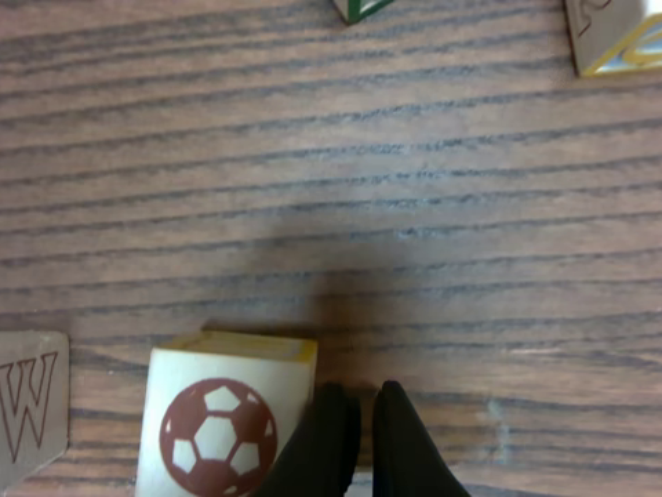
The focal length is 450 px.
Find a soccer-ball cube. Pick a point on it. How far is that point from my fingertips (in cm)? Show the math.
Where the fingertips would meet: at (345, 408), depth ≈ 9.5 cm
Soccer-ball cube: at (218, 436), depth ≈ 8.4 cm
Forward = object depth − fingertip depth = 8.4 − 9.5 = -1.1 cm
Right of the fingertips ≈ -2.4 cm
Down from the fingertips ≈ 0.2 cm
Straight-line distance = √(forward² + right² + down²) = √((-1.1)² + (-2.4)² + 0.2²) = 2.6 cm
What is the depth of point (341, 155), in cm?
11.4
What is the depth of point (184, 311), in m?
0.112
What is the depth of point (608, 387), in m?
0.111
